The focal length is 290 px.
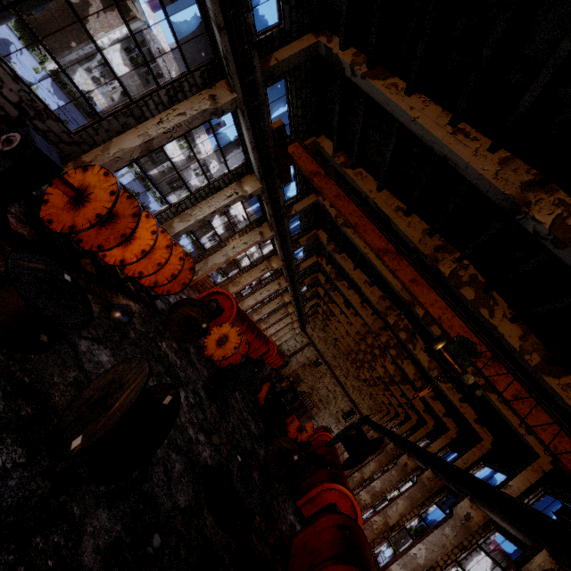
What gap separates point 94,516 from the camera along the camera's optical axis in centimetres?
386

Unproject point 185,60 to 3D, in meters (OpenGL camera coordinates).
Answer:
(-3.08, 6.92, -8.77)

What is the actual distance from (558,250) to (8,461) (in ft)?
35.4

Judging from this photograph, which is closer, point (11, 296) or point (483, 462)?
point (11, 296)

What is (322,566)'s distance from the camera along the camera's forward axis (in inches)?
273

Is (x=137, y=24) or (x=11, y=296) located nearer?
(x=11, y=296)

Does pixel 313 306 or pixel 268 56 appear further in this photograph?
pixel 313 306

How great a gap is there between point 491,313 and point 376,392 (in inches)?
1417

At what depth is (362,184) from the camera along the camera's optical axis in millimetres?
13125

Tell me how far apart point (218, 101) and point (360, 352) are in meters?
33.0

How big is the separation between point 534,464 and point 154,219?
18154mm

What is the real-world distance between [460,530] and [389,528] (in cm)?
523

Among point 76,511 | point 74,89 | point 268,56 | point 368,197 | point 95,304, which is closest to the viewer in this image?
point 76,511

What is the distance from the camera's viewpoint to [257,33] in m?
9.40

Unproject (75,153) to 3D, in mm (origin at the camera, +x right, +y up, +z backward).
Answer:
(-6704, 4227, -9109)

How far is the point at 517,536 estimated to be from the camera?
31.8 feet

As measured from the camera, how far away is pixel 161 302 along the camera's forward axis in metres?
11.8

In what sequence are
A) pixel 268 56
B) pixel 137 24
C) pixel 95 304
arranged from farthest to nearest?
pixel 137 24
pixel 268 56
pixel 95 304

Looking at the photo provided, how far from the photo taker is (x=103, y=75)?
43531mm

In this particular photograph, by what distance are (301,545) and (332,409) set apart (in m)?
36.5

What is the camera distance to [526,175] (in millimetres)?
7348

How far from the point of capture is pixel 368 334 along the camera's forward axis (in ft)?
93.2

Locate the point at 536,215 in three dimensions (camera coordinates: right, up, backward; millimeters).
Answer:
(6110, 1704, -6945)
